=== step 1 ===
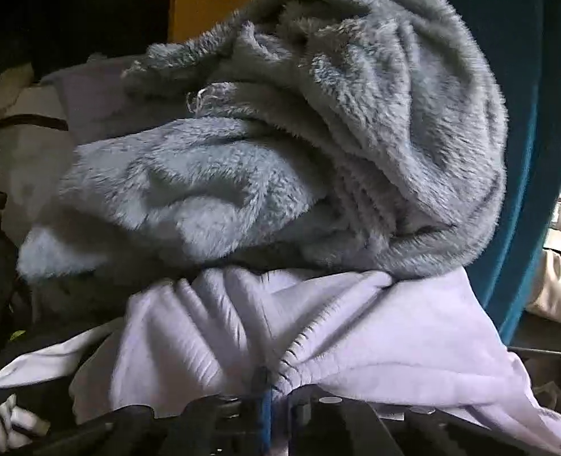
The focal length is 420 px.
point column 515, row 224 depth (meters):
0.359
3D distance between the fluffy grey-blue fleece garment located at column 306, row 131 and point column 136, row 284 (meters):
0.176
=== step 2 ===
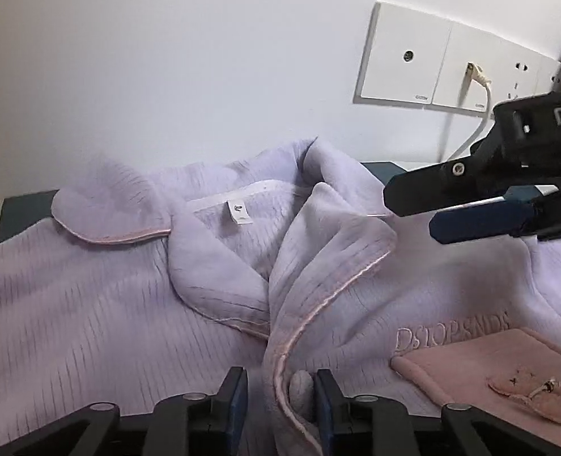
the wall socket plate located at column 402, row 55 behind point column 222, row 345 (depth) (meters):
0.175
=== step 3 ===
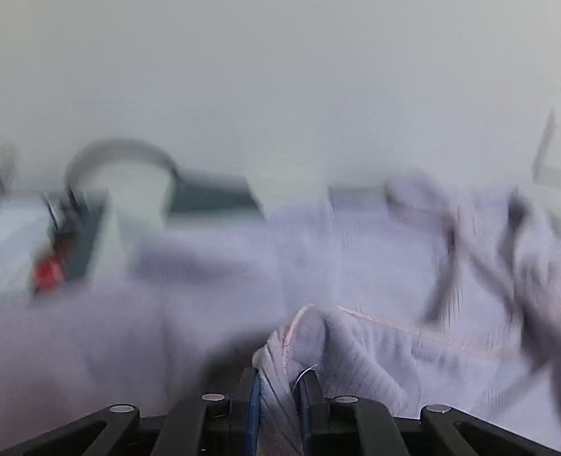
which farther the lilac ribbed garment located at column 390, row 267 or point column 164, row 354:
lilac ribbed garment located at column 390, row 267
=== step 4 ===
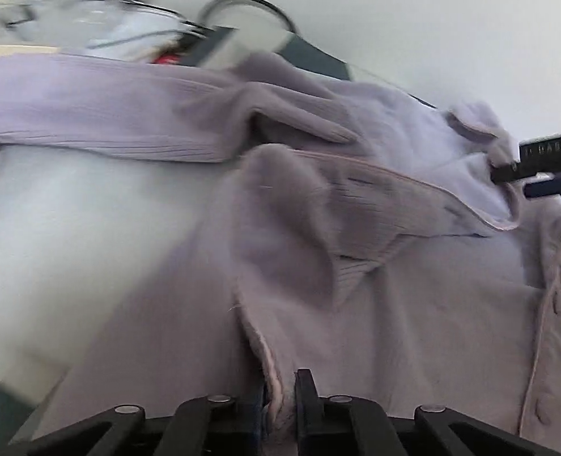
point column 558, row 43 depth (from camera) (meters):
0.445
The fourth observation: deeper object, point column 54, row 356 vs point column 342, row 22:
point column 342, row 22
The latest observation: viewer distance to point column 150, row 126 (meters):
0.319
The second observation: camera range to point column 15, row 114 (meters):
0.264
